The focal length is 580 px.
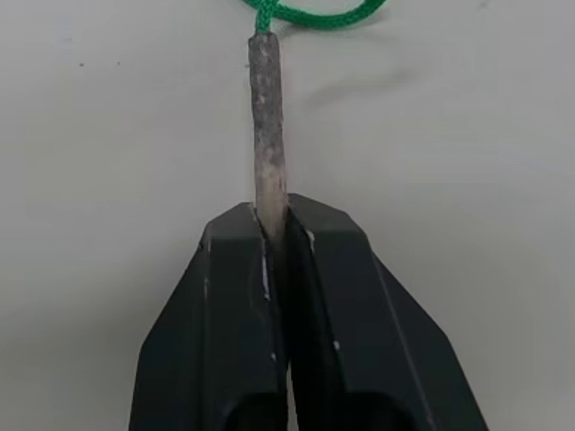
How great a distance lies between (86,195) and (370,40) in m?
0.061

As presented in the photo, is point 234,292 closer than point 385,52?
Yes

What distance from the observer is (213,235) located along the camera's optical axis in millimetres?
82

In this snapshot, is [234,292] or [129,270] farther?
[129,270]

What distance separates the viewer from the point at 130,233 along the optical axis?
100 millimetres

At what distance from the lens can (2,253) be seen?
98 millimetres

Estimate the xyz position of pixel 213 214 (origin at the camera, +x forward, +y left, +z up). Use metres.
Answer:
(0.102, 0.013, 0.000)

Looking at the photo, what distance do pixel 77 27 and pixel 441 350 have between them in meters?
0.086

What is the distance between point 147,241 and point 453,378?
0.182ft

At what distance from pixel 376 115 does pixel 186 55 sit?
0.037 meters

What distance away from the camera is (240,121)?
105 millimetres

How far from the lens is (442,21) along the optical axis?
0.376 feet

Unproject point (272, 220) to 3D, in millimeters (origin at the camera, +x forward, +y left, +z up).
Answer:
(97, 3, -1)

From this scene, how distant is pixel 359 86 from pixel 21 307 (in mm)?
73

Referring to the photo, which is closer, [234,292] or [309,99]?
[234,292]

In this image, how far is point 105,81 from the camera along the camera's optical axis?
105mm

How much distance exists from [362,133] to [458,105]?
0.064 ft

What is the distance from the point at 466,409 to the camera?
65 mm

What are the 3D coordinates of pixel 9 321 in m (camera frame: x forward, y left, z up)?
(0.096, 0.048, -0.018)

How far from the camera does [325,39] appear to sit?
4.34 inches

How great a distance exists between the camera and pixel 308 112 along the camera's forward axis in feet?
0.351
